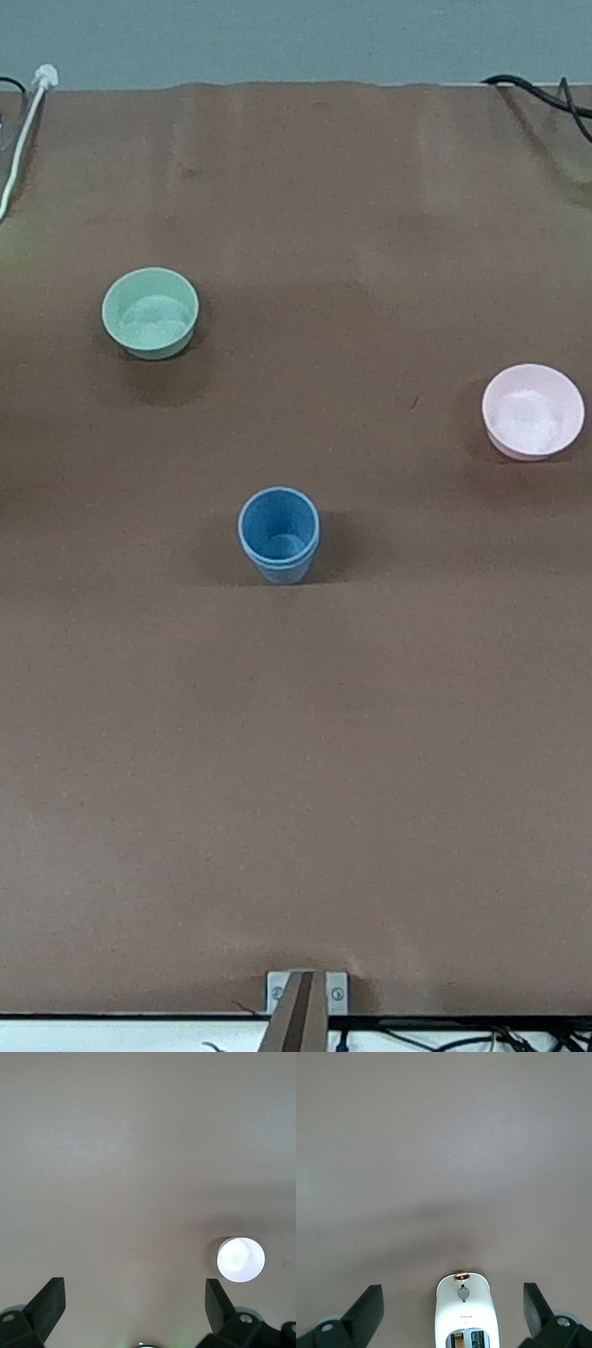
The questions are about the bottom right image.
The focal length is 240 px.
What's the approach distance from the fingertips to the white toaster located at <467, 1311>?
=> Depth-wise, along the approach, the white toaster located at <467, 1311> lies in front of the fingers by 29.0 cm.
What translation, sideways and vertical only, points the jaws at the white toaster located at <467, 1311>?
=> In the plane normal to the approach direction, the tool must move to align with the white toaster located at <467, 1311> by 0.9 cm right and 19.5 cm down.
